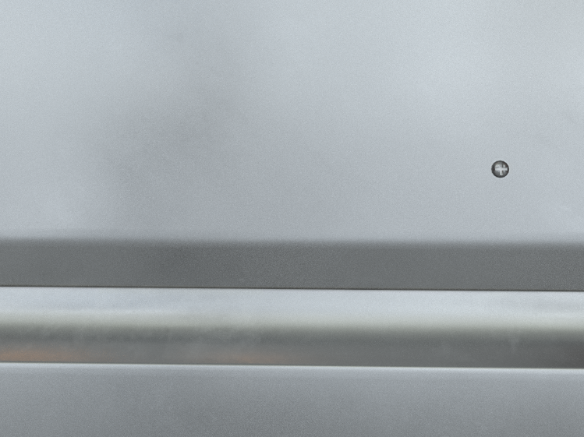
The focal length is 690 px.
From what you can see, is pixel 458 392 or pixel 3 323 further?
pixel 3 323

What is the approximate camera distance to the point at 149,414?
0.33m

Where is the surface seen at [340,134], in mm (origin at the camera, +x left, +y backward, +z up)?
(-24, -336, 41)

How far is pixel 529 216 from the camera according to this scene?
1.09ft

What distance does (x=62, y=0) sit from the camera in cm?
34

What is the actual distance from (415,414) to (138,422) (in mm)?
127

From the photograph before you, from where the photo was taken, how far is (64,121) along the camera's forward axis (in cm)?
34

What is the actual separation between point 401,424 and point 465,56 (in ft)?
0.58

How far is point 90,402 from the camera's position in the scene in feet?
1.10

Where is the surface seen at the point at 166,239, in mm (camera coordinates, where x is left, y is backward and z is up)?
(61, -341, -10)

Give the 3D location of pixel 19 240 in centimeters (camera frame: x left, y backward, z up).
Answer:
(13, -34, -1)

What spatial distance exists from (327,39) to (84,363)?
0.63ft

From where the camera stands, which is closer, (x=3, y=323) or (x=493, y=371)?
(x=493, y=371)

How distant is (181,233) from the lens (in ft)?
1.12

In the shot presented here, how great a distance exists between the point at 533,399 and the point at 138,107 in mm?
233

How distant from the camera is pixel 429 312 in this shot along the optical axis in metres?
0.34

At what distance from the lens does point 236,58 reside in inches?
13.3

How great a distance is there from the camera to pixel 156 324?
0.35m

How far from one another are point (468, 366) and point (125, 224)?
0.58ft

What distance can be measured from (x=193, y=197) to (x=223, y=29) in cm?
8
